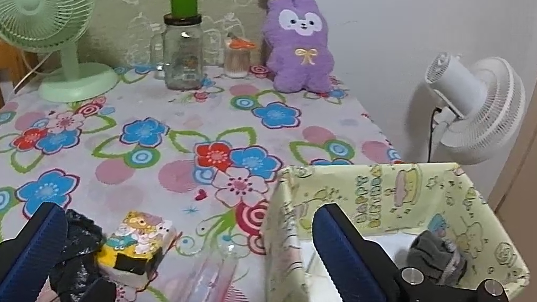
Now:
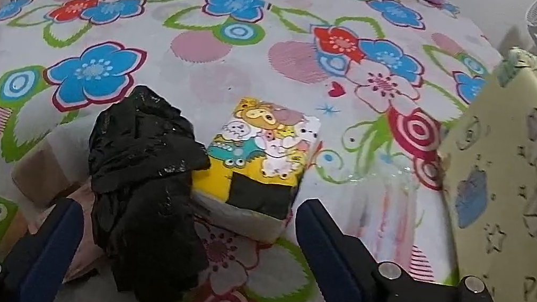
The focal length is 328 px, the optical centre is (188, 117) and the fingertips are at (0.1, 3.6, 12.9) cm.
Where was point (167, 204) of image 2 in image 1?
[82, 269]
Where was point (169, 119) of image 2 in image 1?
[85, 227]
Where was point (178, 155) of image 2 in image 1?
[86, 246]
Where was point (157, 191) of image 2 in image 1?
[77, 263]
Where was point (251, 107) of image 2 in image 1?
[132, 216]
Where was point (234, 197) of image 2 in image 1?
[118, 265]
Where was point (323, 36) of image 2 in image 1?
[202, 153]
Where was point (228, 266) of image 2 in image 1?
[119, 301]
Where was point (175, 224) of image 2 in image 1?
[86, 278]
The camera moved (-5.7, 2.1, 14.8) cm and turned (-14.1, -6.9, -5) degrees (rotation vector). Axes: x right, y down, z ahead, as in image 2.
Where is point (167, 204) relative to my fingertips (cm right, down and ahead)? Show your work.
Match in image 1: (82, 269)
Lens distortion: too large to triangulate
Depth by eye ≈ 12.5 cm
Right of the camera = (x - centre x) * depth / focal length = (167 - 188) * 12.5 / 328 = -0.8 cm
Down from the camera = (y - centre y) * depth / focal length = (204 - 117) * 12.5 / 328 = 3.3 cm
Offset = (right, down, depth) - fingertips = (-0.8, 3.3, 12.5) - (0.1, 3.6, 12.9) = (-0.9, -0.3, -0.4) cm
Is that point where the fingertips would close? yes
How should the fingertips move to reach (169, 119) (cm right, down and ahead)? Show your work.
Match in image 1: (85, 227)
Lens distortion: too large to triangulate
Depth by eye ≈ 16.4 cm
Right of the camera = (x - centre x) * depth / focal length = (169 - 188) * 16.4 / 328 = -0.9 cm
Down from the camera = (y - centre y) * depth / focal length = (119 - 117) * 16.4 / 328 = 0.1 cm
Offset = (right, down, depth) - fingertips = (-0.9, 0.1, 16.4) - (0.1, 3.6, 12.9) = (-1.0, -3.5, 3.5) cm
Is that point where the fingertips would close? no
